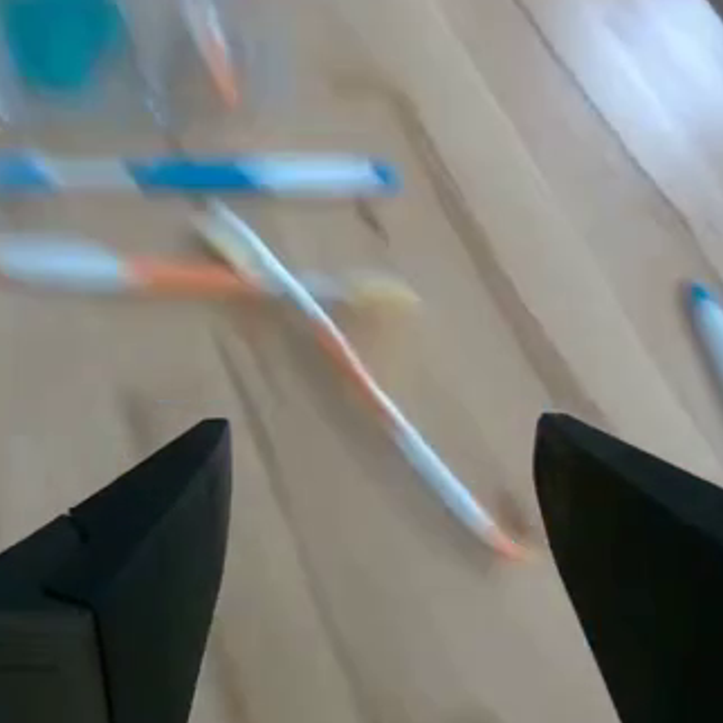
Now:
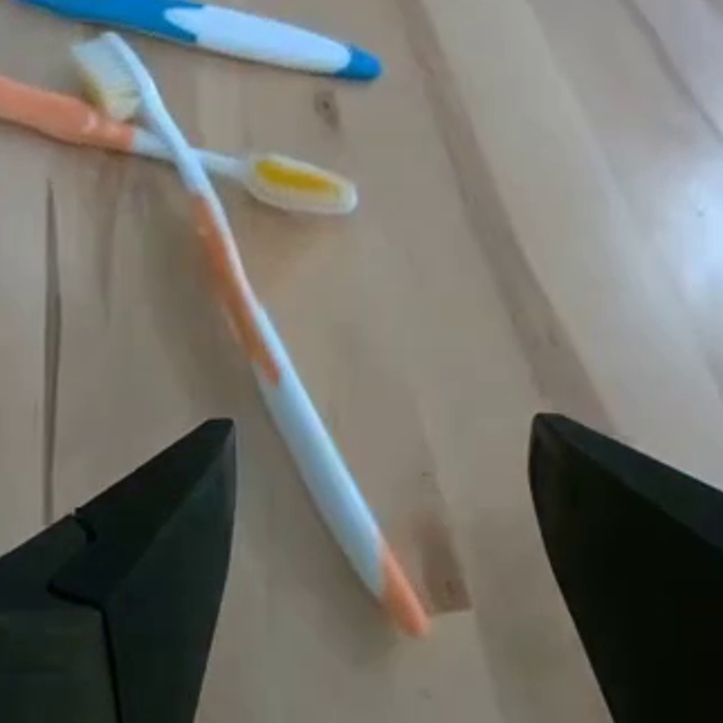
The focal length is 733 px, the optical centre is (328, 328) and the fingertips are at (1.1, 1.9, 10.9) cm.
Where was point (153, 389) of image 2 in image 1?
[333, 459]
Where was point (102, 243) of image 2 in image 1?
[263, 366]
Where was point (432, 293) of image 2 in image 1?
[473, 344]
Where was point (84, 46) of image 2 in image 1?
[202, 219]
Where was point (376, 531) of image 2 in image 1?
[476, 506]
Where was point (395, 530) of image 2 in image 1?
[485, 502]
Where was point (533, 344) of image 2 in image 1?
[537, 361]
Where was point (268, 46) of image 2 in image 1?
[320, 184]
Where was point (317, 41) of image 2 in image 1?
[351, 168]
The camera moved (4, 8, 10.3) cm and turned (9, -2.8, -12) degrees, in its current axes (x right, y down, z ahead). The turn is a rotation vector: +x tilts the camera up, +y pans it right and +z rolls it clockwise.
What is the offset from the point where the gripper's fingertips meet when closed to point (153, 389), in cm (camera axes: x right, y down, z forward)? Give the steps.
Match in image 1: (333, 459)
Lens distortion: small
Corrected for the turn = (333, 459) rotated by (-9, 2.8, 12) degrees = (329, 583)
Disparity in y = 583 - 389 = 194 px
Pixels from centre = 583 - 328 = 255 px
Depth = (focal length * move down - pixels from centre * move ahead) / disparity = (733 * 8 - 255 * 10.3) / 194 = (5864 - 2626.5) / 194 = 3237.5 / 194 = 16.7 cm
Right of the camera = (x - centre x) * depth / focal length = (153 - 328) * 16.7 / 733 = -4.0 cm
Down from the camera = (y - centre y) * depth / focal length = (389 - 328) * 16.7 / 733 = 1.4 cm
From the fingertips = (right, down, depth) - fingertips = (-4.0, 1.4, 16.7) - (1.1, 1.9, 10.9) = (-5.1, -0.5, 5.8) cm
Between the fingers? no
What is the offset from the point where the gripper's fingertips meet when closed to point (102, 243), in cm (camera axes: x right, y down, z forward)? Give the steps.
Match in image 1: (263, 366)
Lens distortion: small
Corrected for the turn = (263, 366) rotated by (-9, 2.8, 12) degrees = (279, 471)
Disparity in y = 471 - 243 = 228 px
Pixels from centre = 471 - 328 = 143 px
Depth = (focal length * move down - pixels from centre * move ahead) / disparity = (733 * 8 - 143 * 10.3) / 228 = (5864 - 1472.9) / 228 = 4391.1 / 228 = 19.3 cm
Right of the camera = (x - centre x) * depth / focal length = (102 - 328) * 19.3 / 733 = -6.0 cm
Down from the camera = (y - centre y) * depth / focal length = (243 - 328) * 19.3 / 733 = -2.2 cm
From the fingertips = (right, down, depth) - fingertips = (-6.0, -2.2, 19.3) - (1.1, 1.9, 10.9) = (-7.1, -4.1, 8.4) cm
Between the fingers? no
